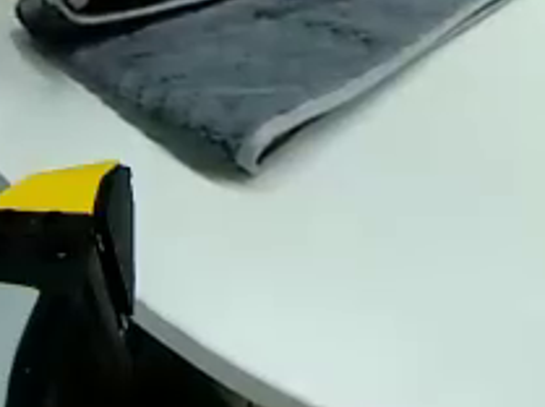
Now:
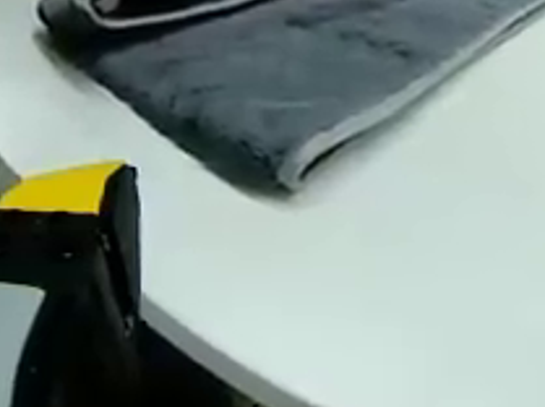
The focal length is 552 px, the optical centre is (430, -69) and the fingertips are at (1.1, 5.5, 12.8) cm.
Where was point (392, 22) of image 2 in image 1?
[359, 11]
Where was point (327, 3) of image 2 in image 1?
out of view
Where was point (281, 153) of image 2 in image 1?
[238, 136]
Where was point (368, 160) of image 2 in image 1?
[330, 143]
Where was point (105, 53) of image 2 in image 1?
[78, 48]
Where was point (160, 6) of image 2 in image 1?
[131, 2]
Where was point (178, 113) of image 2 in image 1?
[145, 103]
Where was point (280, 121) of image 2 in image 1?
[238, 106]
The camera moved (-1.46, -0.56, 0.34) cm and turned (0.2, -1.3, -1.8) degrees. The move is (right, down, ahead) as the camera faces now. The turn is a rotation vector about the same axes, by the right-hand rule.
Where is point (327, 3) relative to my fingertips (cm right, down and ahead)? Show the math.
In image 1: out of view, so can't triangulate
Estimated depth ≈ 33.4 cm
Right of the camera ≈ -6.4 cm
Down from the camera ≈ 4.5 cm
From the fingertips = (right, down, depth) - fingertips = (-6.4, 4.5, 33.4) - (1.1, 5.5, 12.8) = (-7.5, -1.0, 20.6) cm
Between the fingers? no
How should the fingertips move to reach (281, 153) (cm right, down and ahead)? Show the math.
In image 1: (238, 136)
Lens distortion: too large to triangulate
Estimated depth ≈ 18.4 cm
Right of the camera ≈ -5.4 cm
Down from the camera ≈ 8.1 cm
From the fingertips = (right, down, depth) - fingertips = (-5.4, 8.1, 18.4) - (1.1, 5.5, 12.8) = (-6.5, 2.6, 5.6) cm
Between the fingers? no
